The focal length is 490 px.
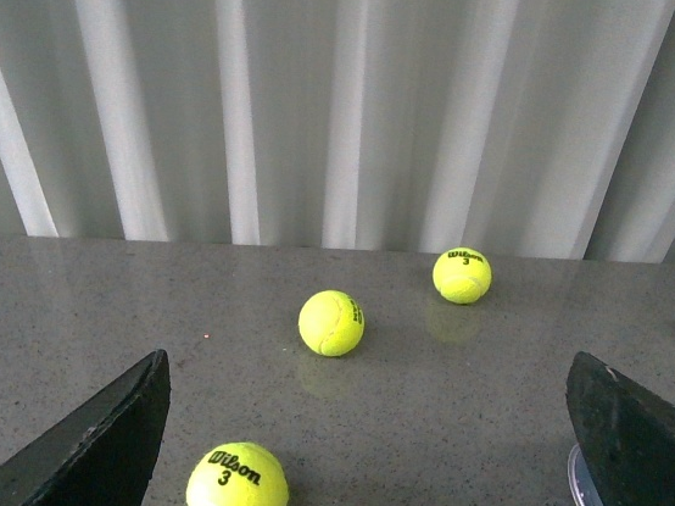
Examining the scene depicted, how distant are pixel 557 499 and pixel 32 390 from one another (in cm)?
46.3

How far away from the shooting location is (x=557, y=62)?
0.60 m

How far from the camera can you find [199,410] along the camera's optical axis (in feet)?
1.41

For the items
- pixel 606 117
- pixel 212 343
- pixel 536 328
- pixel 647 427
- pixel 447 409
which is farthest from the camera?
pixel 606 117

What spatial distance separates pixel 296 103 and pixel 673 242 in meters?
0.58

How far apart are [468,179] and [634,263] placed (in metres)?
0.29

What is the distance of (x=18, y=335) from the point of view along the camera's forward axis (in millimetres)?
500

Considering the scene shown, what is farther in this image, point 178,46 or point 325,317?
point 178,46

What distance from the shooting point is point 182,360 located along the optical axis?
484 mm

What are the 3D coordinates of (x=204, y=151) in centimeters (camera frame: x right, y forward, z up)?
(-18.2, 66.1, 13.8)

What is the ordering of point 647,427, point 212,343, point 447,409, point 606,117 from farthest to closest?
1. point 606,117
2. point 212,343
3. point 447,409
4. point 647,427

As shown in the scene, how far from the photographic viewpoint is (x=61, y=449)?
6.7cm

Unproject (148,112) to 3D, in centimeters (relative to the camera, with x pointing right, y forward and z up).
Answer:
(-23.7, 60.5, 17.5)

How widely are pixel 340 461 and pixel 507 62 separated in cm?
48.2

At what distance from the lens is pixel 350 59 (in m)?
0.58

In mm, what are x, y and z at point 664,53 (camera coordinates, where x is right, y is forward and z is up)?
(392, 602, 240)

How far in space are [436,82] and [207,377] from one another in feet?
1.45

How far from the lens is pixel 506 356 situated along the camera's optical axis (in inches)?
20.59

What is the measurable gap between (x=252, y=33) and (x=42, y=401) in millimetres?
440

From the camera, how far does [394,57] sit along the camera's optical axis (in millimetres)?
584

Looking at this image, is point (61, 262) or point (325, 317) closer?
point (325, 317)

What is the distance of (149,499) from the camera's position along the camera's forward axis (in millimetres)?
351
